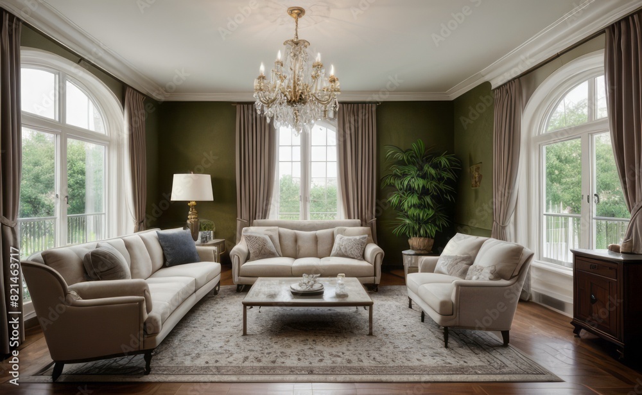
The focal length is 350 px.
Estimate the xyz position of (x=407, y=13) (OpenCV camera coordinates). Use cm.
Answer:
(79, -168, 324)

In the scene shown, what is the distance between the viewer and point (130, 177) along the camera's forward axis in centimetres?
486

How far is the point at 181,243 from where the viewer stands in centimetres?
412

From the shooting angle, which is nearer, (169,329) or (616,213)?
(169,329)

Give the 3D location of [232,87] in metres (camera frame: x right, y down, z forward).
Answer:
(-1.36, -1.70, 5.45)

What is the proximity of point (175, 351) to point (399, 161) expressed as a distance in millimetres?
4294

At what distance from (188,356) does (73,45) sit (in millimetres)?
3369

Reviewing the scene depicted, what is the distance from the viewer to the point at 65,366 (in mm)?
2551

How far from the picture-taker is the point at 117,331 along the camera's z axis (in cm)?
240

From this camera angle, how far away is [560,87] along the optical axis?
155 inches

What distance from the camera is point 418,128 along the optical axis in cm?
589

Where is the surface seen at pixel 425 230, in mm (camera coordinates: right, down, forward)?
(1564, 497, 5273)

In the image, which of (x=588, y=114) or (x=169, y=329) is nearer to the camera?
(x=169, y=329)

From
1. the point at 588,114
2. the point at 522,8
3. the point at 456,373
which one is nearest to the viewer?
the point at 456,373

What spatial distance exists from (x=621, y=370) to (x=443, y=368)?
49.1 inches

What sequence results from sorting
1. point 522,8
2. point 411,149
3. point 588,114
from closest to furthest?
point 522,8 < point 588,114 < point 411,149

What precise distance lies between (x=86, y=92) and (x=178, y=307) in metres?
3.10

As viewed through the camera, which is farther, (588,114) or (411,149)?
(411,149)

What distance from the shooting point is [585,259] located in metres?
3.00

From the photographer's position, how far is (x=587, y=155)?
12.0 feet

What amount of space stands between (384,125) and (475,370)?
4.16m

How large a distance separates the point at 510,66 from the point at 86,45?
4869 millimetres

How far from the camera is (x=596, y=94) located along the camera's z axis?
357 centimetres
